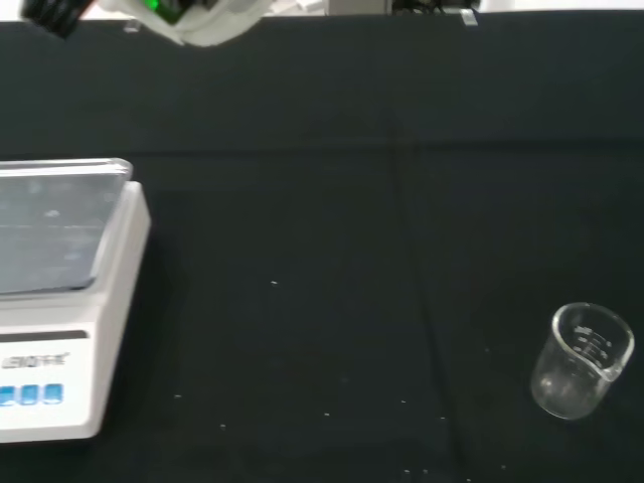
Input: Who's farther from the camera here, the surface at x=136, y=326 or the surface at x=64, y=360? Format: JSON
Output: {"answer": "surface at x=136, y=326"}
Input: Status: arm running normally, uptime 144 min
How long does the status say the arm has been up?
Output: The status says the arm has been up for 144 minutes.
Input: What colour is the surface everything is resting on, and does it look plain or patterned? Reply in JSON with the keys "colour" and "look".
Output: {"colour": "black", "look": "plain"}
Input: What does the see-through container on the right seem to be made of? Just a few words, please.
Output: Clear glass, it seems
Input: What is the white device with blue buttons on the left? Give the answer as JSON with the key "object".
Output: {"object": "digital scale"}
